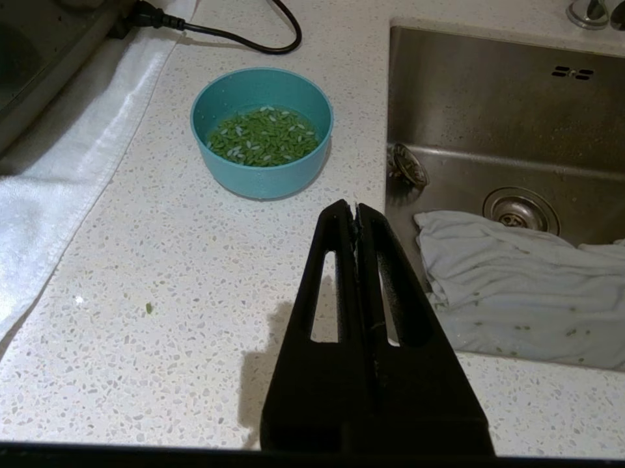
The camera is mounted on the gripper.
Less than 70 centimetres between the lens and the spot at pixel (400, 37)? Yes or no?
yes

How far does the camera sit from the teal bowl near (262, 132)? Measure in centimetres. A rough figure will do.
35

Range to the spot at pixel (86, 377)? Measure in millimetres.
263

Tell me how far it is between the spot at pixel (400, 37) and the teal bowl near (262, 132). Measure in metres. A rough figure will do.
0.24

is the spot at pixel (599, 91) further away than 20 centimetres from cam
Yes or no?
yes

